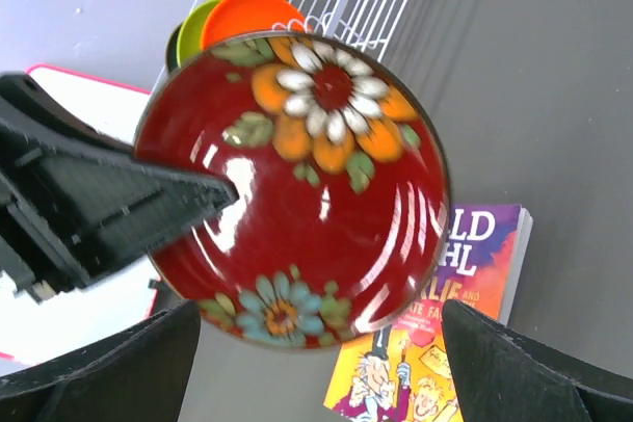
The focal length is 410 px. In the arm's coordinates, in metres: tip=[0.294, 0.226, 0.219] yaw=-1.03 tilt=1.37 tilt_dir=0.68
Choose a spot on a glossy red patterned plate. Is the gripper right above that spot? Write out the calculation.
Glossy red patterned plate: at (326, 244)
Spot straight below the gripper: (484, 379)
Offset right in the picture ≈ -0.020 m
Offset up in the picture ≈ 0.046 m
Picture right, in the arm's axes = (cos(yaw), sin(yaw)) = (cos(-1.03), sin(-1.03)) = (0.515, -0.857)
Picture up, in the arm's axes = (-sin(yaw), cos(yaw)) = (0.857, 0.515)
Move = offset right · picture right + offset up · picture up = -0.020 · (0.515, -0.857) + 0.046 · (0.857, 0.515) = (0.029, 0.041) m
Goal = tip + move = (0.294, 0.226) + (0.029, 0.041) = (0.323, 0.267) m
Distance to move = √(0.029² + 0.041²) = 0.050 m
Lined up (within 0.02 m)? 0.050 ≥ 0.02, so no
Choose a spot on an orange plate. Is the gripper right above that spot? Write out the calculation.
Orange plate: at (234, 18)
Spot straight below the gripper: (484, 379)
Offset right in the picture ≈ -0.168 m
Offset up in the picture ≈ 0.387 m
Picture right, in the arm's axes = (cos(yaw), sin(yaw)) = (cos(-1.03), sin(-1.03)) = (0.515, -0.857)
Picture up, in the arm's axes = (-sin(yaw), cos(yaw)) = (0.857, 0.515)
Move = offset right · picture right + offset up · picture up = -0.168 · (0.515, -0.857) + 0.387 · (0.857, 0.515) = (0.245, 0.343) m
Goal = tip + move = (0.294, 0.226) + (0.245, 0.343) = (0.539, 0.569) m
Distance to move = √(0.245² + 0.343²) = 0.422 m
Lined up (within 0.02 m)? 0.422 ≥ 0.02, so no
